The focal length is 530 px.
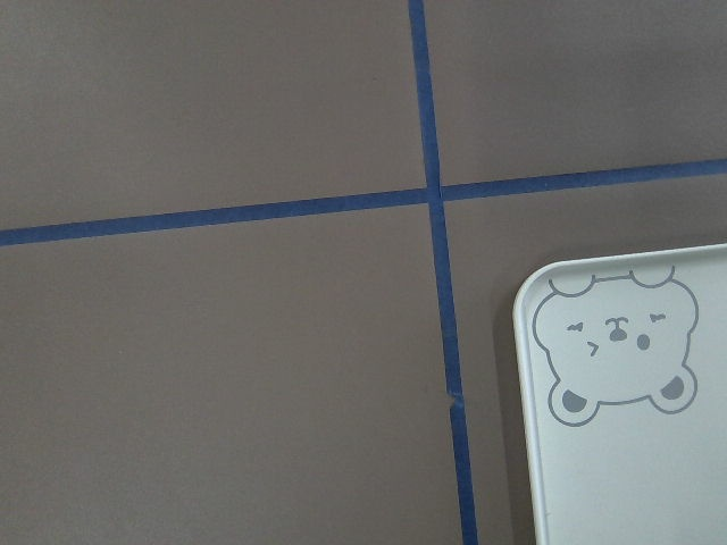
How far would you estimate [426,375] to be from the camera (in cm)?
34.7

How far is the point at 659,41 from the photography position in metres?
0.350

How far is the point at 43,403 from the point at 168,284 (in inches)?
4.36

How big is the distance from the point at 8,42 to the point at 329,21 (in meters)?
0.206

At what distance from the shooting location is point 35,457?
33.8 cm

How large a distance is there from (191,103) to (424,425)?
0.257 meters

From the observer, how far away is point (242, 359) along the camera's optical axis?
0.342 m

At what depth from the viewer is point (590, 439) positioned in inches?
13.68

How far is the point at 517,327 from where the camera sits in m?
0.338

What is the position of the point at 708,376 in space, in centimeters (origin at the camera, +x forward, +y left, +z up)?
(35.2, -23.0, -6.8)

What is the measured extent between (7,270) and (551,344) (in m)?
0.354

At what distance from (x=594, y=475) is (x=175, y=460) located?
0.898 ft

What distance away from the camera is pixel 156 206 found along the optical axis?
339 mm

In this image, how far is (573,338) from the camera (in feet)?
1.139

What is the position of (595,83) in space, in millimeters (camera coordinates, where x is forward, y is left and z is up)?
(349, -153, 127)

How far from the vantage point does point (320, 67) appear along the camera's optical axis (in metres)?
0.342

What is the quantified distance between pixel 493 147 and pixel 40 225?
0.974 ft

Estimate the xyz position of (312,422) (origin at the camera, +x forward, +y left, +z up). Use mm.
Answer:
(344, 33, -96)
